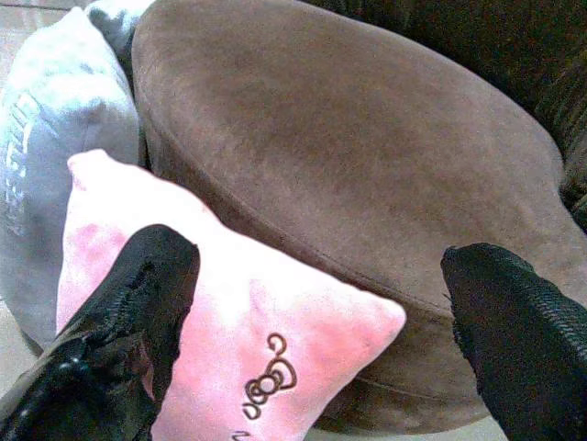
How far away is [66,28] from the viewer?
397mm

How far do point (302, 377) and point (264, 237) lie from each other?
0.338 ft

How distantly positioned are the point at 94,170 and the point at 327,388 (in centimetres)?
22.9

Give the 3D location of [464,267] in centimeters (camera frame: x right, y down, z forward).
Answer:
(4.3, 1.3, 9.4)

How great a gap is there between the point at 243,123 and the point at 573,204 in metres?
0.315

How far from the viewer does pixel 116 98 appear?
35.2cm

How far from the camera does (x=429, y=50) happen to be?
586mm

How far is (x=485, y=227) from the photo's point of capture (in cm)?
28.6

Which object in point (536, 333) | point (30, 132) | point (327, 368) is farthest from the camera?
point (30, 132)

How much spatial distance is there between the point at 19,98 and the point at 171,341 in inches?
13.22

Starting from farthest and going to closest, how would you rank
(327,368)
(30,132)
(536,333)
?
(30,132) > (327,368) > (536,333)

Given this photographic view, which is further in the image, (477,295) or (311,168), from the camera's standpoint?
(311,168)

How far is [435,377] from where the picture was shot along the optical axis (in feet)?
1.001

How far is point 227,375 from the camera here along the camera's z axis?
0.239 m

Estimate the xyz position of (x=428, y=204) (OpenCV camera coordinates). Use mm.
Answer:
(103, -10, 285)

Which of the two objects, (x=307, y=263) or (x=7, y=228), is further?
(x=7, y=228)

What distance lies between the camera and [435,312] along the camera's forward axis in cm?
25.9

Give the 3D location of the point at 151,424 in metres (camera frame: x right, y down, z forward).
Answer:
(-0.029, 0.043, 0.077)

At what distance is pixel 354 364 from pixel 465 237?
0.411ft

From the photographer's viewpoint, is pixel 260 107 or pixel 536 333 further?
pixel 260 107

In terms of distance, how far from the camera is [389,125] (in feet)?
1.091

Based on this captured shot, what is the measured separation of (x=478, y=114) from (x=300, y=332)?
337 mm

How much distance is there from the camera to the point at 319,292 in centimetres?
23.6
